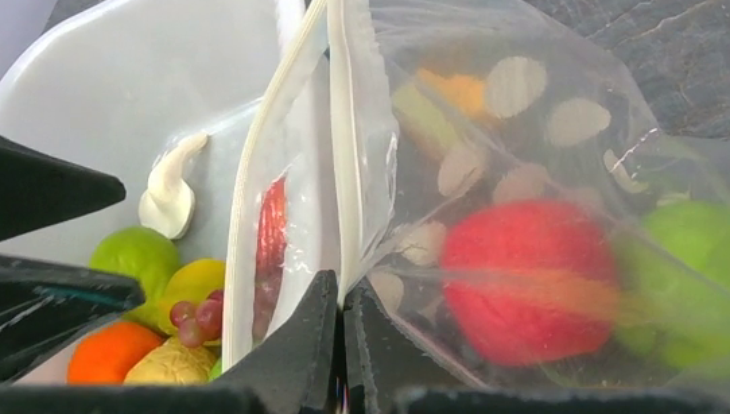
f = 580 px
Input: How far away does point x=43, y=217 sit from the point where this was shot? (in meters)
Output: 0.297 meters.
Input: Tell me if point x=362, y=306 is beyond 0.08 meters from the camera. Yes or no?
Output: Yes.
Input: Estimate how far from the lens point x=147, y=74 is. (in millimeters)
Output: 487 millimeters.
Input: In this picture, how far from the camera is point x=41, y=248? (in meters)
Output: 0.434 meters.
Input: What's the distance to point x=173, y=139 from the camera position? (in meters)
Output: 0.543 meters.
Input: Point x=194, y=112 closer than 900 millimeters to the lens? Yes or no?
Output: Yes.
